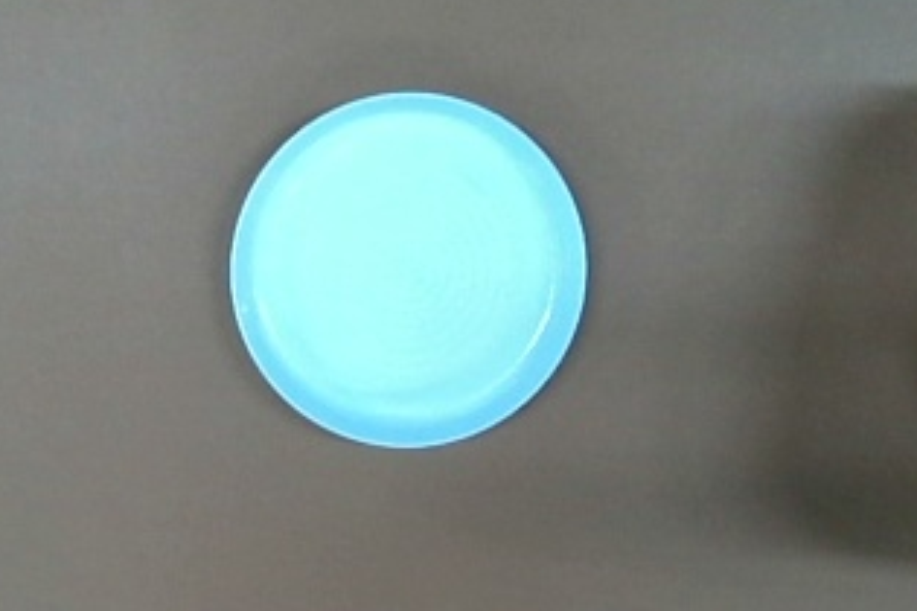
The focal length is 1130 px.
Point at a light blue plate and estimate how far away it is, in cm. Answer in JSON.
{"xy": [406, 263], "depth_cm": 60.2}
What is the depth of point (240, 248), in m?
0.595
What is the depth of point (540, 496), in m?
0.629
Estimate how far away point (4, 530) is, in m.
0.642
